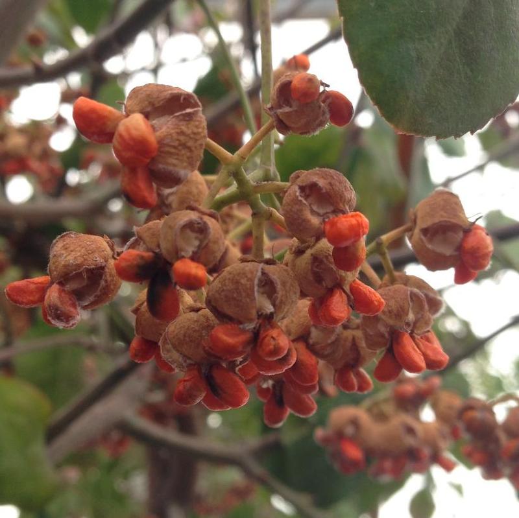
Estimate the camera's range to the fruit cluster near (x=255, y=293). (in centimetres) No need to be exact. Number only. 10
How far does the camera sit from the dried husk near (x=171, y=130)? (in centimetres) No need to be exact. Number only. 10
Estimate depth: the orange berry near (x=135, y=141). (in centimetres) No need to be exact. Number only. 10
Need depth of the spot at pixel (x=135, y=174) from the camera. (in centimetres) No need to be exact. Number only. 10
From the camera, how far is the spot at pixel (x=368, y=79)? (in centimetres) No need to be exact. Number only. 11
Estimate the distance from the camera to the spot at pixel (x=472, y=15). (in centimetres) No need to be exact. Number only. 11
